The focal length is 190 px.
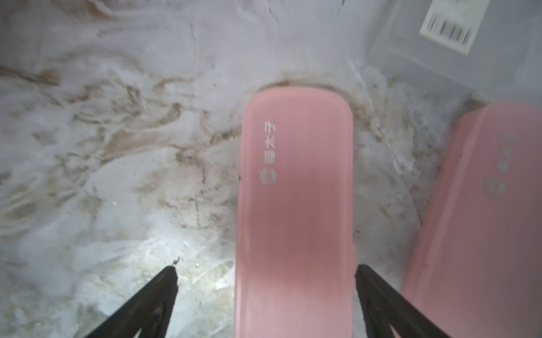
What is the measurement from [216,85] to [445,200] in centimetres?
17.5

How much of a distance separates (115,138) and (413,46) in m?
0.21

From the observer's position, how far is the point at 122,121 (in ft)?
0.48

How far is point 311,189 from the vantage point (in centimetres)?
12.1

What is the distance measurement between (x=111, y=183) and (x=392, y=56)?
217mm

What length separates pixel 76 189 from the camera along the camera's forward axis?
144 millimetres

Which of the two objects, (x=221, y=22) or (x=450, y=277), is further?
(x=221, y=22)

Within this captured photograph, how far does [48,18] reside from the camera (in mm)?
151

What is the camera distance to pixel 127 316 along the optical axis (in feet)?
0.21

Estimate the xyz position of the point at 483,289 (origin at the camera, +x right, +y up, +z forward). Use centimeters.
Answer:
(13.4, -7.0, 11.7)

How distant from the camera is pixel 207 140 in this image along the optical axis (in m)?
0.14

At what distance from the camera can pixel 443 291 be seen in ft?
0.39

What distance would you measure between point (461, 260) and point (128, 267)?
225mm

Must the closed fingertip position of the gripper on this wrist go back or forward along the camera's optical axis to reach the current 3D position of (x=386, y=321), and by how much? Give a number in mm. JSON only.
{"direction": "back", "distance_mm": 20}

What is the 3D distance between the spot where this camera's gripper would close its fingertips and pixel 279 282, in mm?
28

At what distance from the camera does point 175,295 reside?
0.311ft

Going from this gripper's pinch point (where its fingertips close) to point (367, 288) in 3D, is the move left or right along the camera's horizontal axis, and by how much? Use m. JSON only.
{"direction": "right", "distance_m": 0.045}

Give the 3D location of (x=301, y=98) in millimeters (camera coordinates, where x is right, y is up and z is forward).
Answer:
(24, 44, 128)

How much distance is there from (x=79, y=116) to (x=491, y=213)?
0.29 metres

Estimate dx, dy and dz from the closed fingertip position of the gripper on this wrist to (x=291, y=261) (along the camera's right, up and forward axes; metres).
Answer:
(0.015, -0.003, 0.023)

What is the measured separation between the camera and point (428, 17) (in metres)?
0.12

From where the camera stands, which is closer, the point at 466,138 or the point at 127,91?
the point at 466,138

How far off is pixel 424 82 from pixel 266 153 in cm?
12.3

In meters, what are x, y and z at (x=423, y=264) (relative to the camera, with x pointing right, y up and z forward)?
(0.101, -0.058, 0.122)

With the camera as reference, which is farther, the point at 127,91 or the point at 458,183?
the point at 127,91
